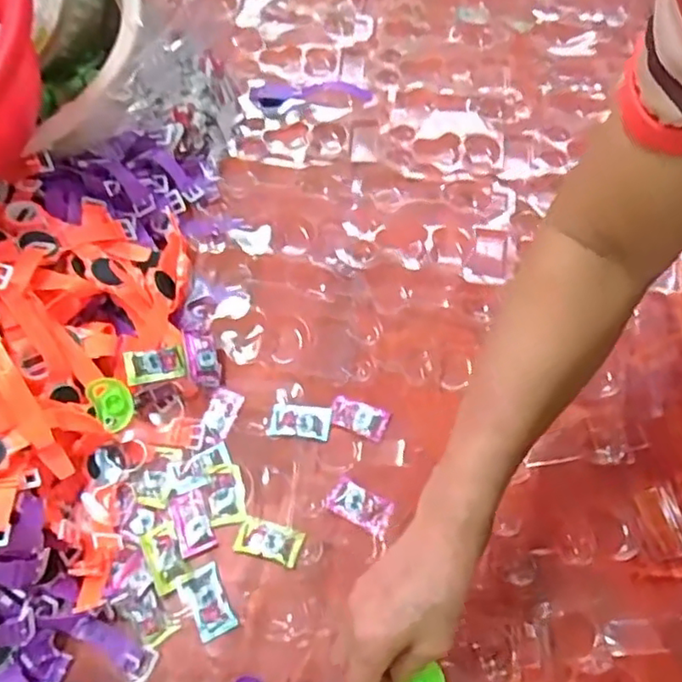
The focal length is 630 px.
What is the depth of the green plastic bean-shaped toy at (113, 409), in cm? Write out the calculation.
Edges: (100, 378), (123, 429)
Actual size ~ 4.8 cm
Size in pixels = sqrt((123 - 100)**2 + (429 - 378)**2) = 56 px
Depth = focal length * actual size / size in pixels = 630 * 4.8 / 56 = 54.0 cm
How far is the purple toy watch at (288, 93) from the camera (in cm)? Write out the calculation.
Edges: (249, 97), (369, 90)
Actual size ~ 14.1 cm
Size in pixels = sqrt((369 - 249)**2 + (97 - 90)**2) = 120 px
Depth = focal length * actual size / size in pixels = 630 * 14.1 / 120 = 74.0 cm
